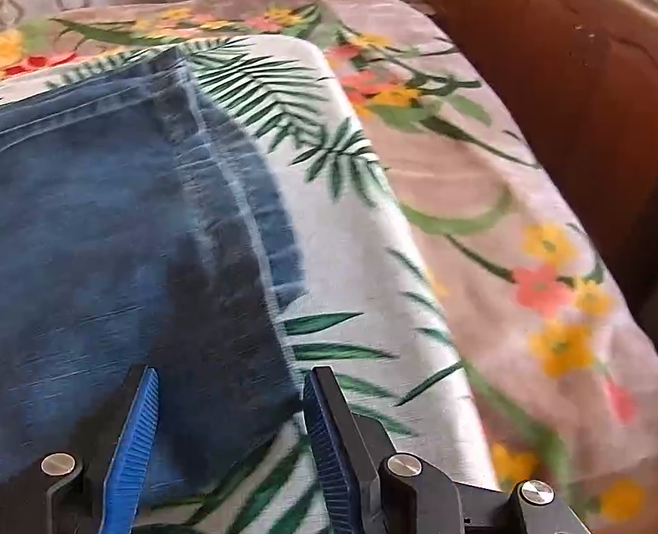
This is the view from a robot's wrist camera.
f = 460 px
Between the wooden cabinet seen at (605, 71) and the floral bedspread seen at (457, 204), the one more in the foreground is the floral bedspread.
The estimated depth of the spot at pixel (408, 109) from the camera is 772 mm.
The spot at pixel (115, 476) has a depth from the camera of 73 mm.
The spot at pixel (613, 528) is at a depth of 310 mm.
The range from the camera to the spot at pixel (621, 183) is 1046 mm.
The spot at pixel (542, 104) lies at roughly 1315 mm from the camera.
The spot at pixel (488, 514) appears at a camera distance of 77 mm.
